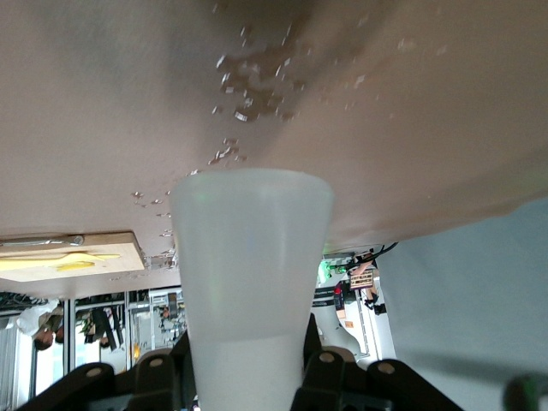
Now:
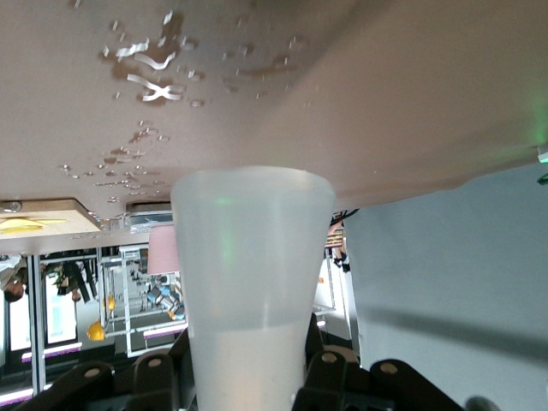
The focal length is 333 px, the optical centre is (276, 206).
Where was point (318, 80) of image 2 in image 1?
[410, 88]
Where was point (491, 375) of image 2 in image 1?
out of view
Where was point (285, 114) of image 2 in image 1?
[365, 128]
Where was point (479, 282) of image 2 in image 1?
[535, 320]
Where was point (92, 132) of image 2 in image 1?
[177, 153]
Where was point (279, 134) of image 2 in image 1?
[351, 153]
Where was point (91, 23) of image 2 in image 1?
[224, 28]
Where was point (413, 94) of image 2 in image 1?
[497, 101]
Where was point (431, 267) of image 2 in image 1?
[477, 305]
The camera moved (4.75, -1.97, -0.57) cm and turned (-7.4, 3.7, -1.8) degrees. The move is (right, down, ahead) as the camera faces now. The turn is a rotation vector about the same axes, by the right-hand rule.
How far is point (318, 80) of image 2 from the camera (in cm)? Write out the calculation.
Match in image 1: (410, 88)
Lens distortion: small
With the camera's turn undone = (410, 88) rotated by (7.4, -3.7, 1.8) degrees = (397, 45)
Parallax in x = 397 - 318 = 79 px
Pixels from centre = 397 - 276 = 121 px
Depth = (focal length × move right - pixels from centre × move ahead) / parallax = (333 × 4.75 - 121 × (-0.57)) / 79 = (1581.75 - (-68.97)) / 79 = 1650.72 / 79 = 20.9 cm
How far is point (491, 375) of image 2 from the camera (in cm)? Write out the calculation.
Match in image 1: out of view, so can't triangulate
Depth ≈ 137.6 cm
